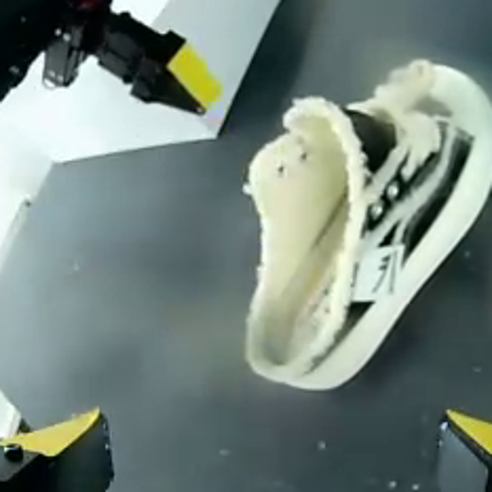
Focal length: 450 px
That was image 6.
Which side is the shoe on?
Right.

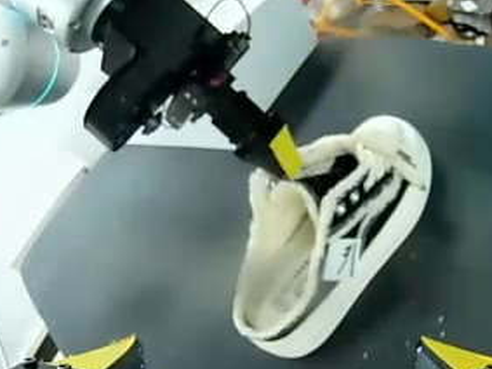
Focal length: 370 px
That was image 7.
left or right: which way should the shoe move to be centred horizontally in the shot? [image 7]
Left.

